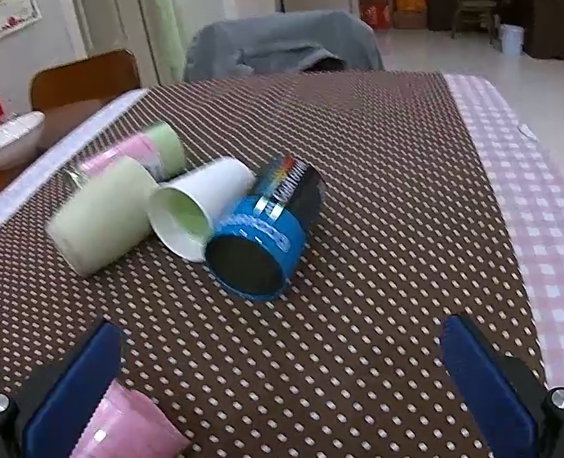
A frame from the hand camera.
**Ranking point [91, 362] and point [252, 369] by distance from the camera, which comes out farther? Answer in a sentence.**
Looking at point [91, 362] and point [252, 369], the one further back is point [252, 369].

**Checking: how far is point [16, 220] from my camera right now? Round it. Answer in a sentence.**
Point [16, 220] is at a depth of 17 in.

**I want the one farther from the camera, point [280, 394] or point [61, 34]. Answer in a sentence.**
Of point [280, 394] and point [61, 34], the camera is farther from point [61, 34].

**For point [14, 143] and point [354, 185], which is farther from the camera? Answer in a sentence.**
Between point [14, 143] and point [354, 185], the more distant from the lens is point [14, 143].

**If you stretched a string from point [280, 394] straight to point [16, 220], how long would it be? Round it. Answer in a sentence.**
The segment joining point [280, 394] and point [16, 220] has a length of 17 in.

